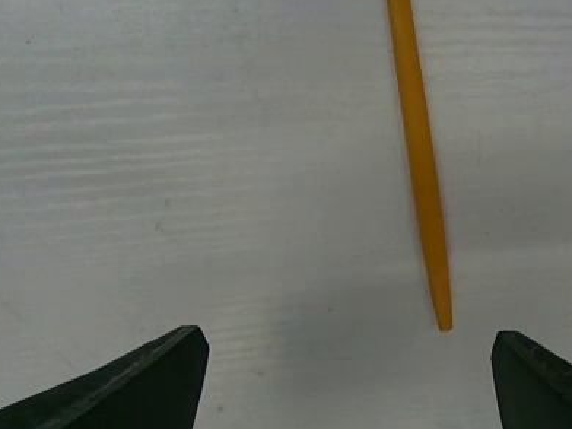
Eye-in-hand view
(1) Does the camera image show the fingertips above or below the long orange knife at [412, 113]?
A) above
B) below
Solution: B)
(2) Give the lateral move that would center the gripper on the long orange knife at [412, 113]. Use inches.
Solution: 0.7 in right
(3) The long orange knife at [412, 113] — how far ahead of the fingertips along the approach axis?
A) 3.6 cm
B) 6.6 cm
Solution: B)
